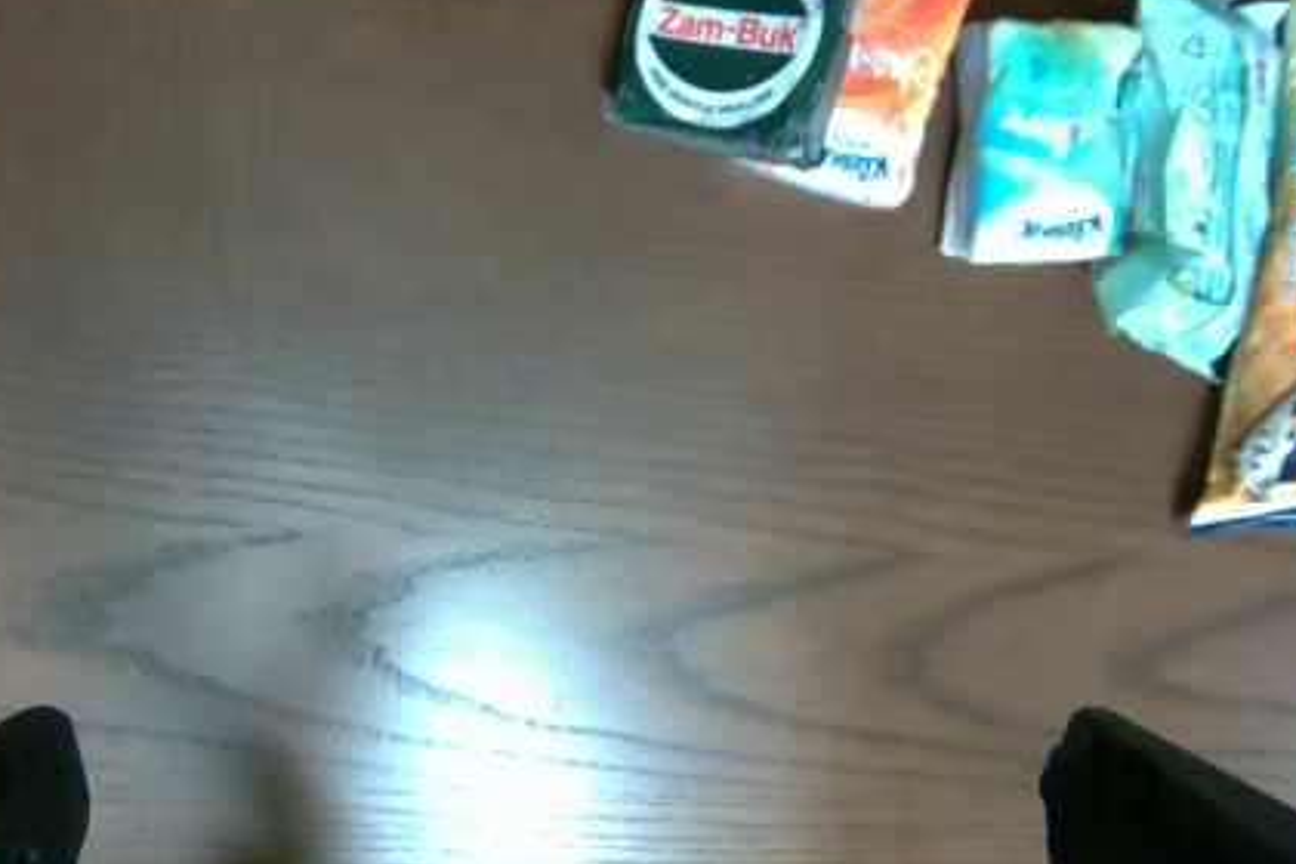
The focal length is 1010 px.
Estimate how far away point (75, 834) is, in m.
0.098
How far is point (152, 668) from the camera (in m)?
0.347
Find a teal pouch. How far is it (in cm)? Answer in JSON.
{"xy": [1177, 282], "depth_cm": 29.9}
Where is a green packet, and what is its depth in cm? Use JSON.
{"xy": [745, 10], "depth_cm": 28.1}
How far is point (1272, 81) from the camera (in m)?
0.318
